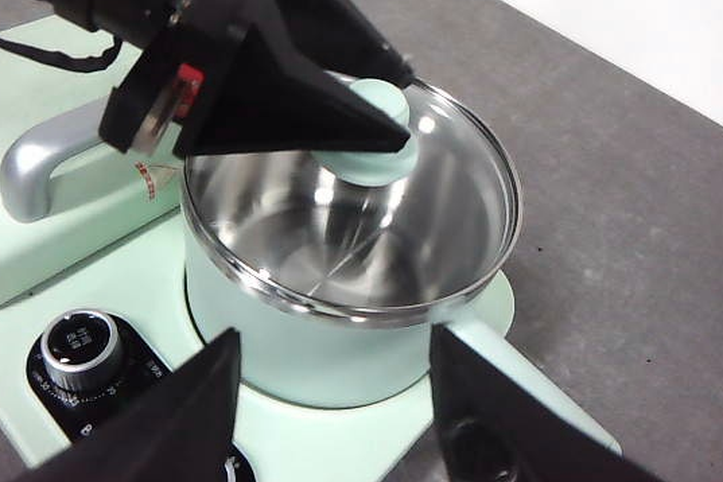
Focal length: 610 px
Based on the wrist camera, what up or down move of the end effector aligns it with the knob seen at 82,348?
Down: 9.0 centimeters.
If I wanted my jaws lined up with the knob seen at 82,348, how far would I slide sideways?
Left: 11.5 centimeters.
In gripper-forward terms, how far away is the lid seen at 330,247 from the tips?
18.7 centimeters.
